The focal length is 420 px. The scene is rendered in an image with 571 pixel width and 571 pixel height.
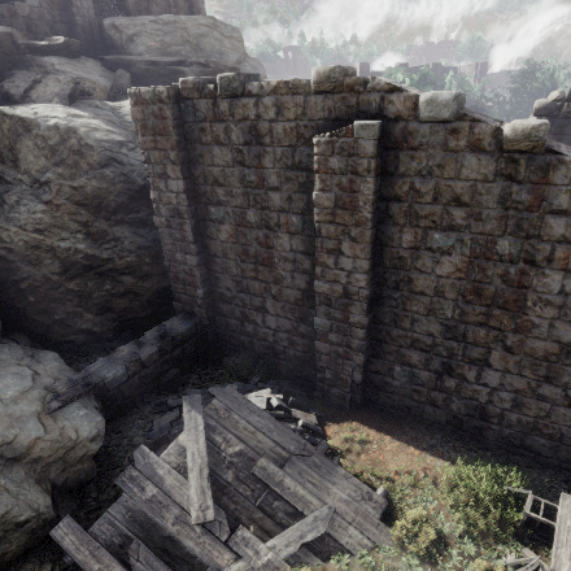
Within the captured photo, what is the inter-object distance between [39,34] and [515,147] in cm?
2152

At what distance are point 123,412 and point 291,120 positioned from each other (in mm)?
8039

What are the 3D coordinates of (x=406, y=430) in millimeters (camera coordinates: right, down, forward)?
(3009, 3594, 9804)

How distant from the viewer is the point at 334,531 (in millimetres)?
6939

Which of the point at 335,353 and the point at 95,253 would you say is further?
the point at 95,253

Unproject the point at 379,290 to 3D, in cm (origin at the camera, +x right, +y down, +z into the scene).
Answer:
(214, 14, 934)

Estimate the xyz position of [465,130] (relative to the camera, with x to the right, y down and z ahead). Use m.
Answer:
(3.11, -2.63, 7.39)

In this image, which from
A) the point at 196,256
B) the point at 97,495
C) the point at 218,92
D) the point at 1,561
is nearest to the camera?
the point at 1,561

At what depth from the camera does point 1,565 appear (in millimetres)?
6639

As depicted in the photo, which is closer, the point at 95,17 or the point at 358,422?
the point at 358,422

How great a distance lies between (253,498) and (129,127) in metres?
13.1

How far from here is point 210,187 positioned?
10854 millimetres

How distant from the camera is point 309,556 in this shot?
21.9ft

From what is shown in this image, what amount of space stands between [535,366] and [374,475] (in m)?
3.99

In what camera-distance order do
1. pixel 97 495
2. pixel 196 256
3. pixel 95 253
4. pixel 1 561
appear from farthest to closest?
pixel 95 253 → pixel 196 256 → pixel 97 495 → pixel 1 561

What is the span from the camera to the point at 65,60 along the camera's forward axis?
18288 mm

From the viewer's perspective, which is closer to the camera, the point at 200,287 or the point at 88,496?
the point at 88,496

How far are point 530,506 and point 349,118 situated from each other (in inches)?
316

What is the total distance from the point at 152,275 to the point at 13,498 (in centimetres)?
754

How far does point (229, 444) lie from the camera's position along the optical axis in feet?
25.8

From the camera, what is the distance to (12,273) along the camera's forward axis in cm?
1248

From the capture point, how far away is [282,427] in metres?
8.17

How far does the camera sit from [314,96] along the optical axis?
8.60 meters
